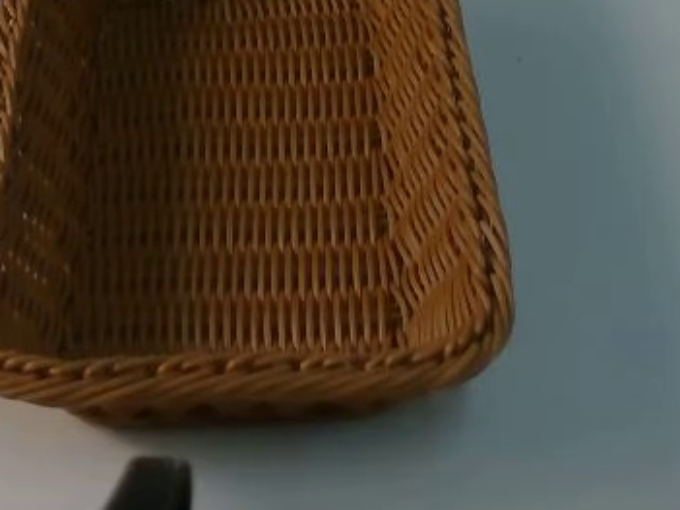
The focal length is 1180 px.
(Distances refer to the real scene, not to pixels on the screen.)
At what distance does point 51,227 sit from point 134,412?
9.0cm

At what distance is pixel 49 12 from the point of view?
524mm

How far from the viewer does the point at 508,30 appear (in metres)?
0.60

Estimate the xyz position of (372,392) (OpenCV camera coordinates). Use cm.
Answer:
(1.1, 4.6, 39.9)

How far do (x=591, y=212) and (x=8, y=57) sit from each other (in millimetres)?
256

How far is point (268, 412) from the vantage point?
438 mm

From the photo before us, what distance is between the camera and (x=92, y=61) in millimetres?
565

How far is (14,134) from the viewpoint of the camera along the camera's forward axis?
0.46 metres

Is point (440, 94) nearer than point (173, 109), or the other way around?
point (440, 94)

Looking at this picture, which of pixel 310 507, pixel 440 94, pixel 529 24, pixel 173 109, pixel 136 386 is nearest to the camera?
pixel 136 386

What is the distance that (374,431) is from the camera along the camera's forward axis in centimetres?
44.9

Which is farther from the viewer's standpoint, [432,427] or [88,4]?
[88,4]

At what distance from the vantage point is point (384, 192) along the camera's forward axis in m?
0.51

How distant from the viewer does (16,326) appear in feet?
1.40

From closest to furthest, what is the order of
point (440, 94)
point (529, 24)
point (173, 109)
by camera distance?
point (440, 94)
point (173, 109)
point (529, 24)

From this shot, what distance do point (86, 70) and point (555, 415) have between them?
0.27 m

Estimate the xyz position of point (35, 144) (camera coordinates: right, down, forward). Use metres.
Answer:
(-0.125, -0.045, 0.477)

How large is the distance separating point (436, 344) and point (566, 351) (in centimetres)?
9.0

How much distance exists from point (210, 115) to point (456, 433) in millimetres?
193

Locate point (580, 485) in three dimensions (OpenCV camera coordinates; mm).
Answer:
(85, 83, 437)

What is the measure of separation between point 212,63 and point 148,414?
20.3 cm

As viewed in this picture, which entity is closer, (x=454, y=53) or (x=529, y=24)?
(x=454, y=53)

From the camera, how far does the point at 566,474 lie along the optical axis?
17.33 inches
